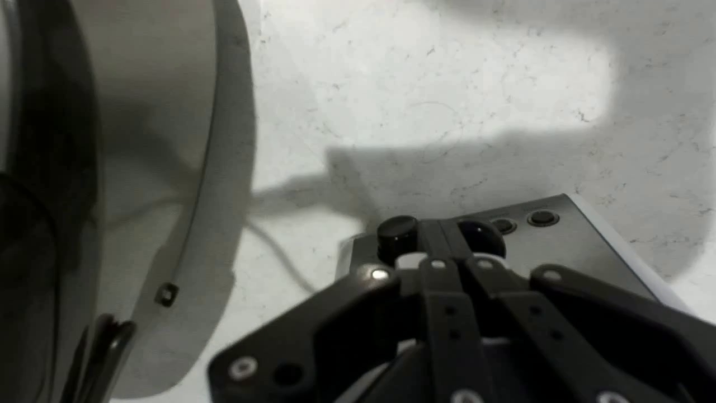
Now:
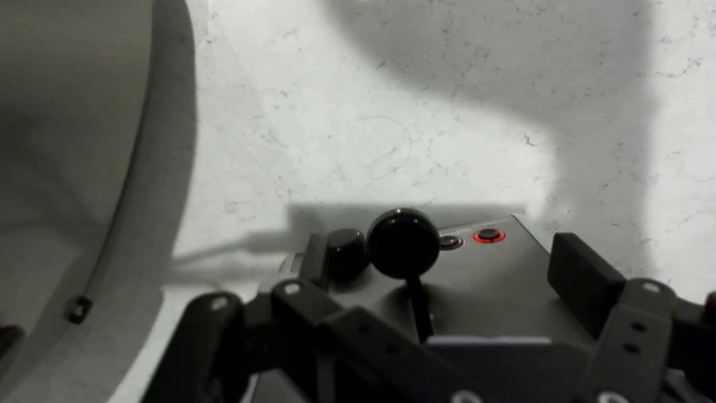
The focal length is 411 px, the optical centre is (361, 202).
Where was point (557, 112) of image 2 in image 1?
[614, 86]
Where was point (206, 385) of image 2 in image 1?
on the gripper
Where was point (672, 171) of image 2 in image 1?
out of view
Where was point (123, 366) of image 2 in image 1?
[204, 336]
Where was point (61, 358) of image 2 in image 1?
[151, 330]
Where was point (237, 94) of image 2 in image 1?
[291, 90]
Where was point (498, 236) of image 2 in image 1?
[552, 219]
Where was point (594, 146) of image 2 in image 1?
[653, 119]
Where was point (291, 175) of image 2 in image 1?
[345, 163]
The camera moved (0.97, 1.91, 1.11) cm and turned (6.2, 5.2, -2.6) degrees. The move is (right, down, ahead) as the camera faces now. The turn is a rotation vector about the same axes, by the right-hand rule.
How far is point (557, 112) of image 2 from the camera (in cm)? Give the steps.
Same point in image 1: (614, 86)
Lens distortion: small
Without the rotation = (614, 86) rotated by (-6.2, -5.2, 2.6) degrees = (564, 147)
Shift in y = 147 - 112 = 35 px
Pixels from centre = 147 - 202 = -55 px
Depth = (focal length · move down - pixels from centre · move ahead) / shift = (411 · 1.91 - (-55) · 1.11) / 35 = (785.01 - (-61.05)) / 35 = 846.06 / 35 = 24.2 cm
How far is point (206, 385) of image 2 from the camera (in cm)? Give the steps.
Same point in image 1: it moves with the camera, so can't triangulate
Depth by eye ≈ 8.1 cm
